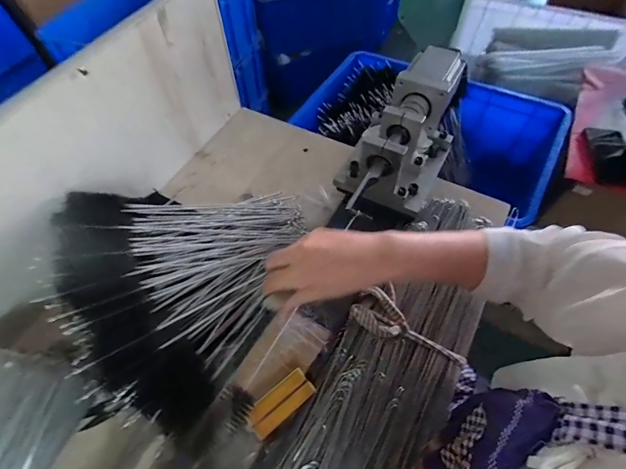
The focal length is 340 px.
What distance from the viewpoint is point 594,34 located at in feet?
3.963

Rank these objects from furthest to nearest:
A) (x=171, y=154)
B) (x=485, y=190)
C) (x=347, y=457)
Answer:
1. (x=485, y=190)
2. (x=171, y=154)
3. (x=347, y=457)

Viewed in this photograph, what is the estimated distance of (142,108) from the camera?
1.872ft

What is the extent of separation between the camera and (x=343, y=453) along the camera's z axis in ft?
1.338

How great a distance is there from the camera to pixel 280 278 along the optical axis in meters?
0.343

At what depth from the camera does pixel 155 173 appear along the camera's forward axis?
664mm

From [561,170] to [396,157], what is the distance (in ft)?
1.878

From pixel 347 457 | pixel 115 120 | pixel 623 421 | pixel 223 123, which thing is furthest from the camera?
pixel 223 123

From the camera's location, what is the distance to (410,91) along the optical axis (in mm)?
542

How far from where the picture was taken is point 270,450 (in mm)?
403

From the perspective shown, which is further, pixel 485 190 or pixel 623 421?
pixel 485 190

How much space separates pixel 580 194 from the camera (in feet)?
2.785

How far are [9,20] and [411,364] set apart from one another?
70.24 inches

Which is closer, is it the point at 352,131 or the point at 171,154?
the point at 171,154

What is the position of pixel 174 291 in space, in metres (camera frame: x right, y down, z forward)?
(-0.187, 0.076, 0.453)

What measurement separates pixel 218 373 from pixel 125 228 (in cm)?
22.7

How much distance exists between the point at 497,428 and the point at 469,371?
32.8cm

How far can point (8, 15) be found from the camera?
1.264m

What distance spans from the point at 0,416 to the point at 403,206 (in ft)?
1.910

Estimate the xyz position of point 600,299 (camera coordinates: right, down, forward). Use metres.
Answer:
(0.213, 0.049, 0.261)

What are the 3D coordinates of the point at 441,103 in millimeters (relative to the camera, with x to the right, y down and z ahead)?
(196, -201, 543)

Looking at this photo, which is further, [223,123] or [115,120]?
[223,123]

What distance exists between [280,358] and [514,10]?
1.288 metres
